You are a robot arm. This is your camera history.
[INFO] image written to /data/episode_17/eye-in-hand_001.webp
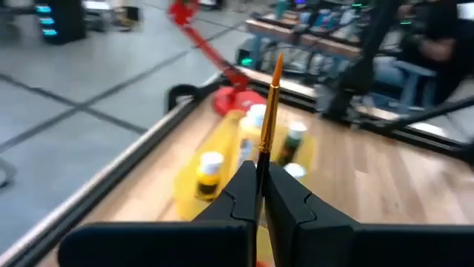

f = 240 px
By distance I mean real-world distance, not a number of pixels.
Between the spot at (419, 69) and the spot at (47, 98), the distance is 2.87 meters.
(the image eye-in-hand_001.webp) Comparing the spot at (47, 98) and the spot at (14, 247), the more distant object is the spot at (47, 98).
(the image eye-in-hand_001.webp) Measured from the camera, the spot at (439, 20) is 1.57 meters away.
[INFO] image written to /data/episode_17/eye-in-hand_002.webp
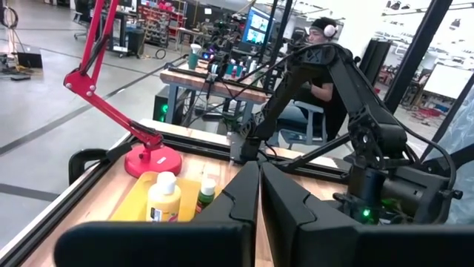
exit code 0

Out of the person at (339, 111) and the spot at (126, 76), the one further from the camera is the spot at (126, 76).
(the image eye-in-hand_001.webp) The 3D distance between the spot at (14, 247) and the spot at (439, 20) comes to 2.24 meters.
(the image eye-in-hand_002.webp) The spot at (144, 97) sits 3.47 meters from the camera.
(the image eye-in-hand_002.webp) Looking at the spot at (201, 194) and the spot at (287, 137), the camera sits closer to the spot at (201, 194).
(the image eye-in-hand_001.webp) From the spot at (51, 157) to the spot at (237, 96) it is 1.41 meters.
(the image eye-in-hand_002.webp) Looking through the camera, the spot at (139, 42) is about 5.15 meters away.
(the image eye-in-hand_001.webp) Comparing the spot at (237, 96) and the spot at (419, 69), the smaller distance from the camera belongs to the spot at (237, 96).
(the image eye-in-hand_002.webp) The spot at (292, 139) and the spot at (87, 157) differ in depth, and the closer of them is the spot at (87, 157).
